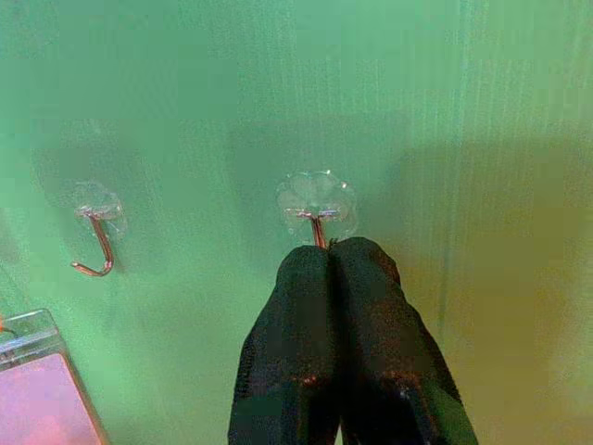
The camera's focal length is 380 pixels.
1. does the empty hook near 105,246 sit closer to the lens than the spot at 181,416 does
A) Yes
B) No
A)
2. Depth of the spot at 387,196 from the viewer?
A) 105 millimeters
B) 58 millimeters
A)
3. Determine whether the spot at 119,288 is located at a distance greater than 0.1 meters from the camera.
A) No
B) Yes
B)
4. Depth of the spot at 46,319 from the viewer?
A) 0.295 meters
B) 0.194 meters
B)
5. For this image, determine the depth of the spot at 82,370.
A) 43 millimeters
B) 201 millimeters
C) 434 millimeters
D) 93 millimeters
B)
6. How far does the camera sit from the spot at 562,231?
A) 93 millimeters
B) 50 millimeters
A)
